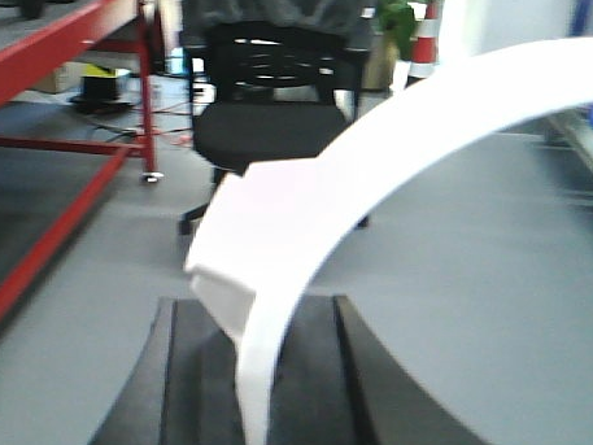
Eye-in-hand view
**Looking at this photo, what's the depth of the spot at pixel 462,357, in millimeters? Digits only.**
1705

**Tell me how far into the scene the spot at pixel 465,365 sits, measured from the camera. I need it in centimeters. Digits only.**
167.7

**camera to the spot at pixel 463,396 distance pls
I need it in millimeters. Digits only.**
1591

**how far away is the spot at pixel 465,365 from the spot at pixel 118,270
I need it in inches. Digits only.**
40.1

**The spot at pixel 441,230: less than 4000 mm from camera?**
yes

